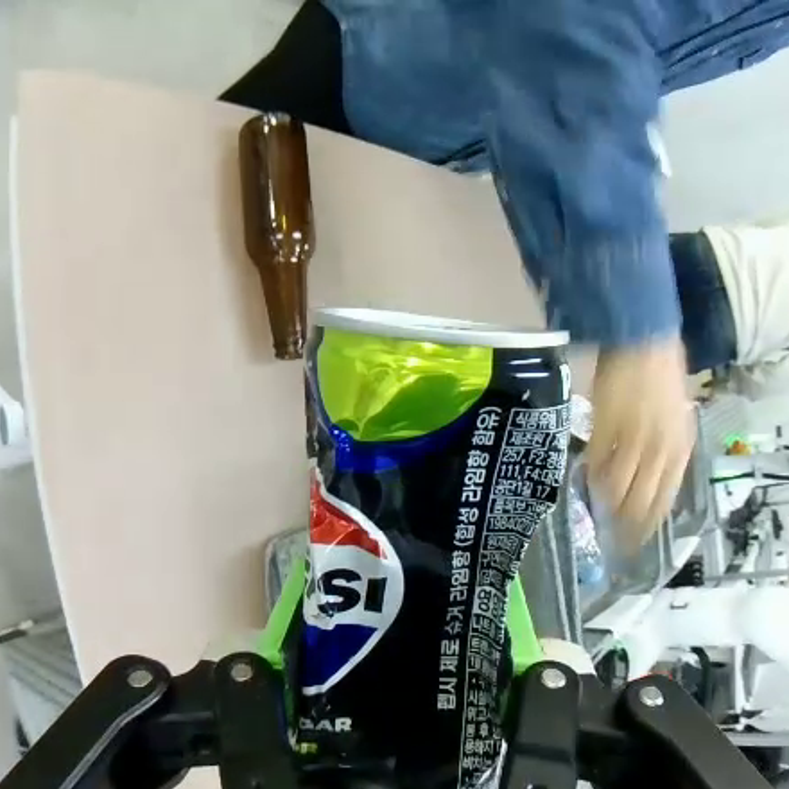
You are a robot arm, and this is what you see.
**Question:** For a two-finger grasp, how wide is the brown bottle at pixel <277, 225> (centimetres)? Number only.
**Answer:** 5.5

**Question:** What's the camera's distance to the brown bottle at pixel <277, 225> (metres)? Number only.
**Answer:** 0.482

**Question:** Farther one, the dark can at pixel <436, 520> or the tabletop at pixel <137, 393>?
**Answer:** tabletop

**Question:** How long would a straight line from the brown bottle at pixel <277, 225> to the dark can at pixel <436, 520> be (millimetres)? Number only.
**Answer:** 428

